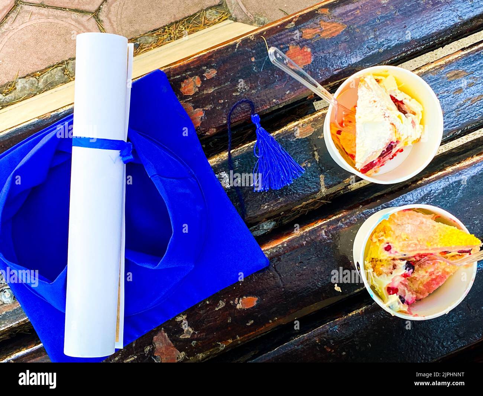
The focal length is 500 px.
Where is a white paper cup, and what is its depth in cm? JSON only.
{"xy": [440, 293], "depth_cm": 48.4}
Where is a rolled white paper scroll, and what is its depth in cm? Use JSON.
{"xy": [97, 197], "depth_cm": 47.0}
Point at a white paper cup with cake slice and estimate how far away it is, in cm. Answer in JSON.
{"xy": [385, 125], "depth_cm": 45.2}
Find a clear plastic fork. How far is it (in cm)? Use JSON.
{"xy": [315, 87], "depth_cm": 46.2}
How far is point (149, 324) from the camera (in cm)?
51.9
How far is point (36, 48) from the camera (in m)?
0.678
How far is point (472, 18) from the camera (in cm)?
51.2
